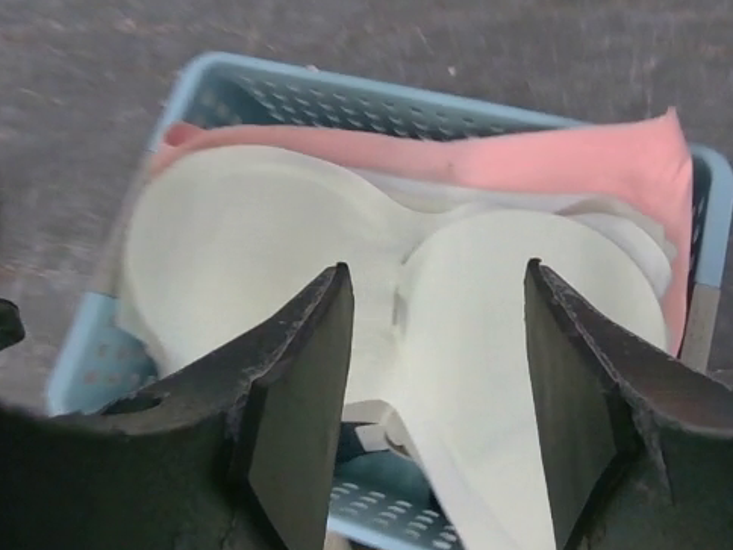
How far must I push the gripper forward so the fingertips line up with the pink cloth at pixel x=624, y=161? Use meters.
0.117 meters

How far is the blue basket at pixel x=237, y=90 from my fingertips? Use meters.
0.283 meters

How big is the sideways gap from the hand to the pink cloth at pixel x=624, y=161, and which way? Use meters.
0.081 meters to the right

